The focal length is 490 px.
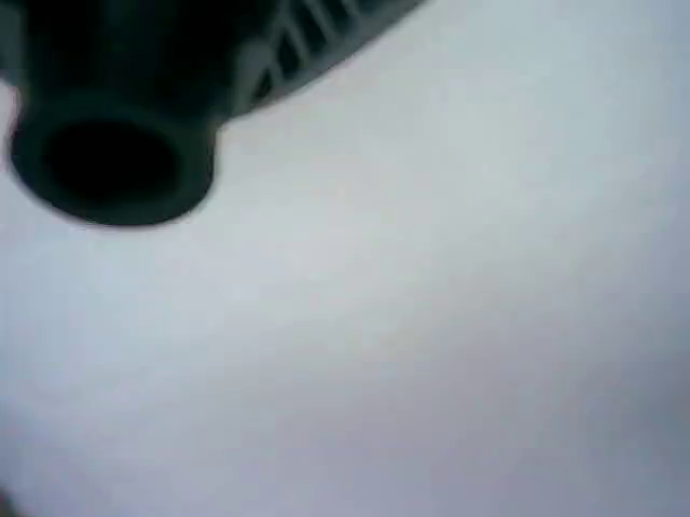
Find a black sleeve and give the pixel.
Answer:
(109, 163)

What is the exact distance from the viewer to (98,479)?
0.644ft

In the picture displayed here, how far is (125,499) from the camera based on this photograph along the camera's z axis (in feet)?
0.627

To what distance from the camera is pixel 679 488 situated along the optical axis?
191 mm
